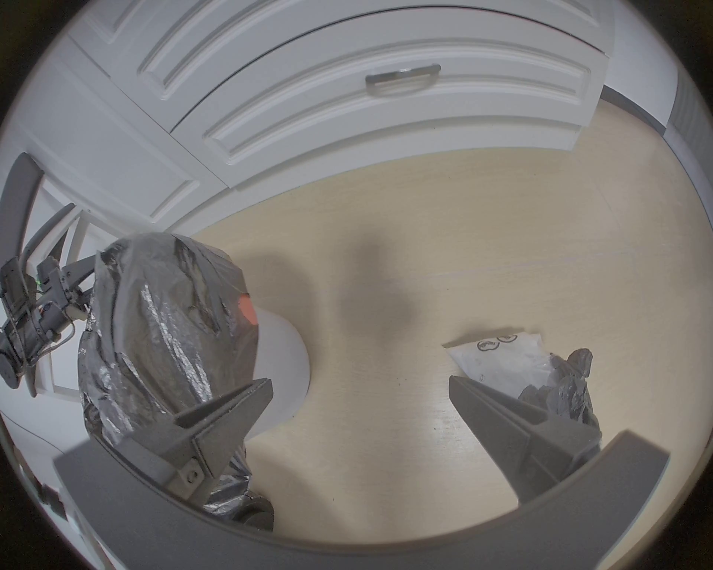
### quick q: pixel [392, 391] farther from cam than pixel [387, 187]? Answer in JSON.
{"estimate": false}

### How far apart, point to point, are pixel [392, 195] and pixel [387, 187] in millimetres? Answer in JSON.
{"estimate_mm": 21}

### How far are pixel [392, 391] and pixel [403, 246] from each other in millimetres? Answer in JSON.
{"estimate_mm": 206}

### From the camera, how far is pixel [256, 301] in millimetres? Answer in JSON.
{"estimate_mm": 345}

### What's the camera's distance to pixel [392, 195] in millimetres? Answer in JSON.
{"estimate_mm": 322}

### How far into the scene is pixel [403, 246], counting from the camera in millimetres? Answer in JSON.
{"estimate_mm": 286}

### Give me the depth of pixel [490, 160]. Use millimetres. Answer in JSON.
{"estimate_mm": 285}

